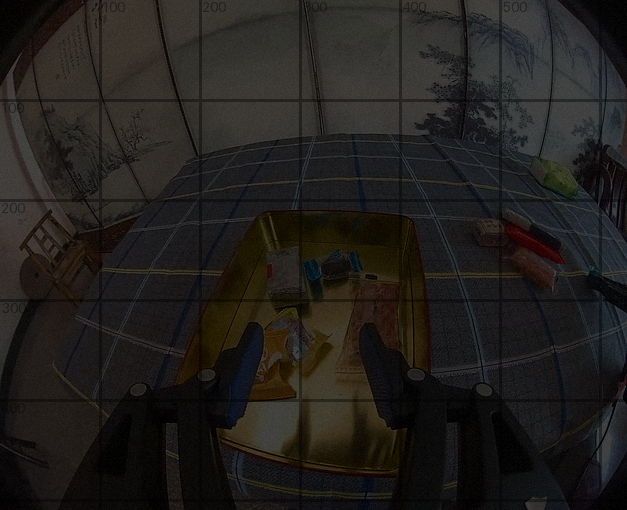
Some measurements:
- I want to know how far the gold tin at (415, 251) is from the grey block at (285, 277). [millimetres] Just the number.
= 127
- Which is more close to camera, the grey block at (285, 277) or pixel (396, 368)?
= pixel (396, 368)
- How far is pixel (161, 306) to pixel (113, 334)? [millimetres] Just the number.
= 92
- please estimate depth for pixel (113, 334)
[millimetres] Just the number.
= 233
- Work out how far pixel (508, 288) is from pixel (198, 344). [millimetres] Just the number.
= 328
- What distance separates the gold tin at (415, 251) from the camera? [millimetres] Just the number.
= 216
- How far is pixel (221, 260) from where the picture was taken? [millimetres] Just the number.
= 299
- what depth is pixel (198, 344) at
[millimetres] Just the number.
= 173
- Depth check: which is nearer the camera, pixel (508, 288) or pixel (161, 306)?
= pixel (508, 288)
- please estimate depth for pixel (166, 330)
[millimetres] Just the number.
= 234
